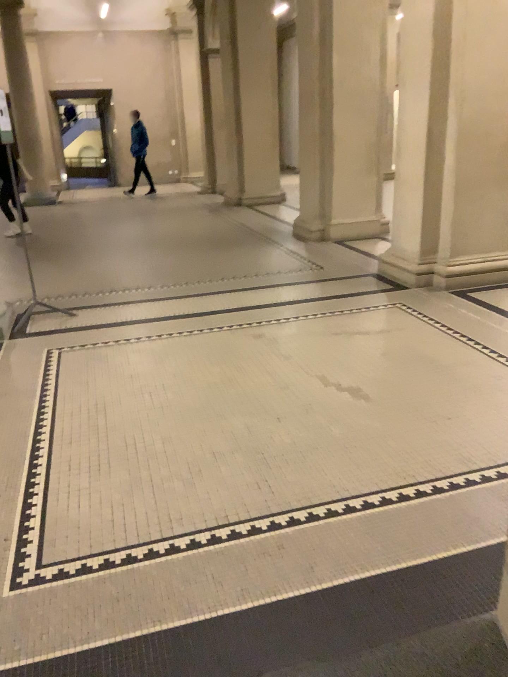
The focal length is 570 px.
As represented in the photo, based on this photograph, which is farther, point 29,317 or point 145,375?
point 29,317

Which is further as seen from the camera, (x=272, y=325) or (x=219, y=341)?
(x=272, y=325)

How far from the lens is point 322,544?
208 centimetres

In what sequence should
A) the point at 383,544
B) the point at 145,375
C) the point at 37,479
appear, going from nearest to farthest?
the point at 383,544
the point at 37,479
the point at 145,375

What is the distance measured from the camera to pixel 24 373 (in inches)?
145

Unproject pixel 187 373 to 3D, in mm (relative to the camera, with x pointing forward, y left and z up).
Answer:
(3586, 412, -265)

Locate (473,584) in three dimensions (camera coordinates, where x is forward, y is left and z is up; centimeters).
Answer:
(187, -73, -84)

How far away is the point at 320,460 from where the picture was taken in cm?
261

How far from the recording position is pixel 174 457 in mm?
2660

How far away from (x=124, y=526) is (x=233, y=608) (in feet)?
1.97

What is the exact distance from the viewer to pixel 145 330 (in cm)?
438

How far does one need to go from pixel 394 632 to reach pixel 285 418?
139 centimetres

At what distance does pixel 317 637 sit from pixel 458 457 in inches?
46.8

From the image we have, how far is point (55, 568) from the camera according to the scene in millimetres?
2012

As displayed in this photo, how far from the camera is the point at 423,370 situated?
137 inches

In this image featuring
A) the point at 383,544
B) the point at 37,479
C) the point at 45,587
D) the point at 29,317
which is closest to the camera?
the point at 45,587

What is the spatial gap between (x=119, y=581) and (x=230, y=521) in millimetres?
478

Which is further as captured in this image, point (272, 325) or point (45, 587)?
point (272, 325)

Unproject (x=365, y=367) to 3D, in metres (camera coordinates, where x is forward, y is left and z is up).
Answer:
(3.56, -0.71, -0.23)

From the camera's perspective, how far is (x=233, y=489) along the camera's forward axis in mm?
2416

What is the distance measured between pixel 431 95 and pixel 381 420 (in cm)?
321

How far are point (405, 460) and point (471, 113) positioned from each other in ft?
11.3

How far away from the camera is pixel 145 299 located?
16.4ft
